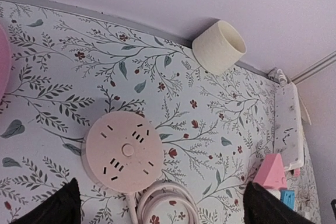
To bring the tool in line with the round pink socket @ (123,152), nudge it left.
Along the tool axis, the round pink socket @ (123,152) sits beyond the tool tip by 10.7 centimetres.
